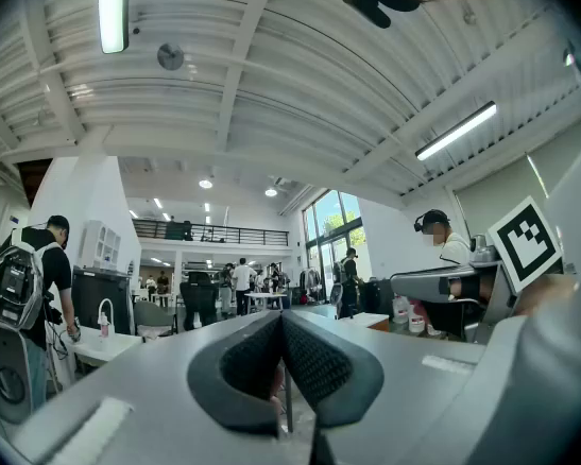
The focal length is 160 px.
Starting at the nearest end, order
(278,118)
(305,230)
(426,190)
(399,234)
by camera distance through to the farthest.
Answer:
(278,118) < (426,190) < (399,234) < (305,230)

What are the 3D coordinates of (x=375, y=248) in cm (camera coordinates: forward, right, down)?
(393.6, 222.0, 43.1)

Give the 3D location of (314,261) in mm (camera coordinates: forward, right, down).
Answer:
(6628, 1027, 1225)

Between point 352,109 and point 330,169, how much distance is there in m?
0.971

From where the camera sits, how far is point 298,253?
24.297 feet

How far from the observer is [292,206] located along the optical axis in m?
7.661

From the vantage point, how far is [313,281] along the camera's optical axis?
5904 millimetres

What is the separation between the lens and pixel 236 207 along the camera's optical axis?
24.663ft

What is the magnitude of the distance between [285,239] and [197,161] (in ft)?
22.388

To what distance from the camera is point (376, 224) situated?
3932mm

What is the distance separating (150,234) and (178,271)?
2.068m

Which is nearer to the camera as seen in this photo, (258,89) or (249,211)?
(258,89)

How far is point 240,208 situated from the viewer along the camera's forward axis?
7595mm

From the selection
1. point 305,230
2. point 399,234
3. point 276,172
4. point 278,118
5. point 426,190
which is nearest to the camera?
point 278,118

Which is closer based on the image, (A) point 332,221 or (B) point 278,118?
(B) point 278,118

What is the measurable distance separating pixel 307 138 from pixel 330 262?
16.059 feet

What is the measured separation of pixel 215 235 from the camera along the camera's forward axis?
23.069 ft

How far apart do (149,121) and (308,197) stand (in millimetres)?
6282

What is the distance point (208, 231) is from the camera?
6.856 m

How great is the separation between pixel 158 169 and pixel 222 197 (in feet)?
10.476

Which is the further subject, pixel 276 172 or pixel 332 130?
pixel 276 172

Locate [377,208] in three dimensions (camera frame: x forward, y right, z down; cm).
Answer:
(390.1, 227.3, -61.8)

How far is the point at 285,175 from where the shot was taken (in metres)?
2.028
